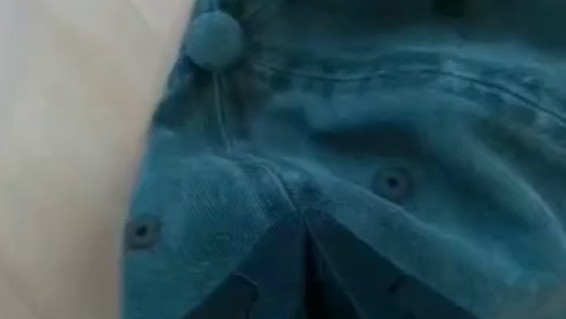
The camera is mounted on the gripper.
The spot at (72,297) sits 14 centimeters from the camera.
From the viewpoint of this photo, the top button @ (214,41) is 14 centimeters away.
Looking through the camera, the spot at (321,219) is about 10 centimeters away.
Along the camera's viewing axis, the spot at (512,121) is 11 centimeters out.
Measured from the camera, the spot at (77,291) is 14 centimeters away.
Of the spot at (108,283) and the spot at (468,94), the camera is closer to the spot at (468,94).
